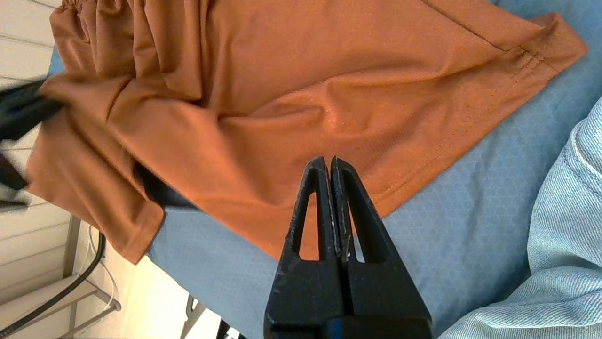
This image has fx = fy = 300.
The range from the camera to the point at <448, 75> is 21 cm.
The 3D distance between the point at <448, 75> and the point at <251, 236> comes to 20 cm.
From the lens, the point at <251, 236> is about 27 cm away.
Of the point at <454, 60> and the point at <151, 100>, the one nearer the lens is the point at <454, 60>.
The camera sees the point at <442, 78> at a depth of 21 cm.
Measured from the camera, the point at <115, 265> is 135 cm away.
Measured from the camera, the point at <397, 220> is 26 cm away.
